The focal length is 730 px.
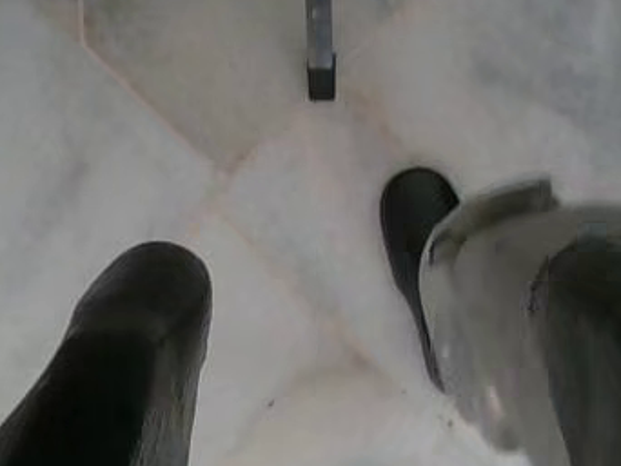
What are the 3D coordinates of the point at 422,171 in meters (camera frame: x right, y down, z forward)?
(0.090, -0.049, 0.594)

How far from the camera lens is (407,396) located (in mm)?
592

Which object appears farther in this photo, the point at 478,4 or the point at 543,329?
the point at 478,4

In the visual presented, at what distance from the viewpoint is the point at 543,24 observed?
0.59 metres

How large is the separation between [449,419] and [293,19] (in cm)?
35.0

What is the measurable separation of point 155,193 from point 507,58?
12.06 inches

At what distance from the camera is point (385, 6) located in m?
0.60

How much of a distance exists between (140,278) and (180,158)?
0.52 meters

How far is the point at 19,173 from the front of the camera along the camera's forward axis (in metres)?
0.60

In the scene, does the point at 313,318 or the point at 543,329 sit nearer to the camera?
the point at 543,329

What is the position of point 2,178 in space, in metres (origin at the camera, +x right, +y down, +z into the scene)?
(-0.253, -0.044, 0.602)

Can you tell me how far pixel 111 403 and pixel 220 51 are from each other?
55.9 centimetres

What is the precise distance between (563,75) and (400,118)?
0.14m

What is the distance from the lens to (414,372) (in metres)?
0.59

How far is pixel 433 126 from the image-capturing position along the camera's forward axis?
595 mm

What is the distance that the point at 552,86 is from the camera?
59.3 centimetres

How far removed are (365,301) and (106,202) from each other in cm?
22.7

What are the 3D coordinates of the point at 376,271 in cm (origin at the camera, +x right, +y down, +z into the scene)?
(5.4, 3.2, 59.5)

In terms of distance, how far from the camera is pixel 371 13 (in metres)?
0.60

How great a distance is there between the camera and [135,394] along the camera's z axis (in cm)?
6.7

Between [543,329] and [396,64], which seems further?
[396,64]
